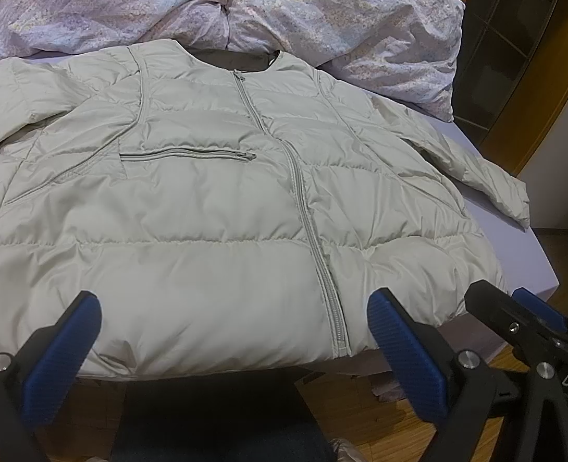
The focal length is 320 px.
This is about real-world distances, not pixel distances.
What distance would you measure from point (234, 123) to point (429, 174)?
0.283m

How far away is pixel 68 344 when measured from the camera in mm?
76

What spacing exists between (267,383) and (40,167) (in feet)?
1.348

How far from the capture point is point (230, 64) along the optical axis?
50.4cm

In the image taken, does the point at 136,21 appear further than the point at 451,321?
Yes

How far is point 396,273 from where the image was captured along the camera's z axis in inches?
10.79

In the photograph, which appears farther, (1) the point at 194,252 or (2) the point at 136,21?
(2) the point at 136,21

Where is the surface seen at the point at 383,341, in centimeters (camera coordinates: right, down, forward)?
(3.6, 4.0, 10.7)

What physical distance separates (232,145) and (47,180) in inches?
6.99

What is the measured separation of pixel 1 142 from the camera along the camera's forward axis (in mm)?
233

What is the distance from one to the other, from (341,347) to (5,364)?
218 millimetres

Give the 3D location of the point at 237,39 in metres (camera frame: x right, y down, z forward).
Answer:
(-0.079, -0.364, 0.530)

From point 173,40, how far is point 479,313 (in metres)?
0.578

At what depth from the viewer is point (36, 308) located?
158mm

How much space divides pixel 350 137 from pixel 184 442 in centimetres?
45.9

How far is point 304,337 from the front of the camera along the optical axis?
0.212 m

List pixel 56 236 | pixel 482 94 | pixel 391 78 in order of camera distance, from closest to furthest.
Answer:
pixel 56 236 → pixel 391 78 → pixel 482 94

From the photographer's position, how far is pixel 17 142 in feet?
0.773

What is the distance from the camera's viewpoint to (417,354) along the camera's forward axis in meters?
0.083

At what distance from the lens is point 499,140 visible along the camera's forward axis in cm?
150.0

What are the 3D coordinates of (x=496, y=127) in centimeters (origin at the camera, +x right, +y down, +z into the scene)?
(127.3, -55.6, 150.2)

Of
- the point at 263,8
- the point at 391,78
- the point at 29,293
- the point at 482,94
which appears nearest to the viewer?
the point at 29,293

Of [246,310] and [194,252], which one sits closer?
[246,310]
